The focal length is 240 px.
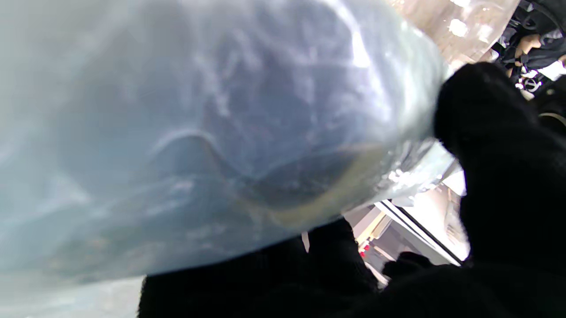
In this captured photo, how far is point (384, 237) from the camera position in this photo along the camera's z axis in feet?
2.89

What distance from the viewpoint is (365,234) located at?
2.725 ft

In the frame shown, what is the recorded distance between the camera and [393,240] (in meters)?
0.88
